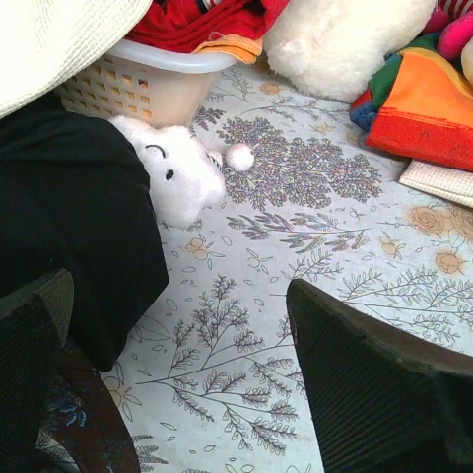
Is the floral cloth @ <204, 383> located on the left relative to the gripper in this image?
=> no
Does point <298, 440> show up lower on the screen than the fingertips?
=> yes
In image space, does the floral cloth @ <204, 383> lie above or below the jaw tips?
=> below
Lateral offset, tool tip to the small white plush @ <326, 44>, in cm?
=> right 13.0 cm
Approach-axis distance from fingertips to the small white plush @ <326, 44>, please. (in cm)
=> roughly 28.6 cm
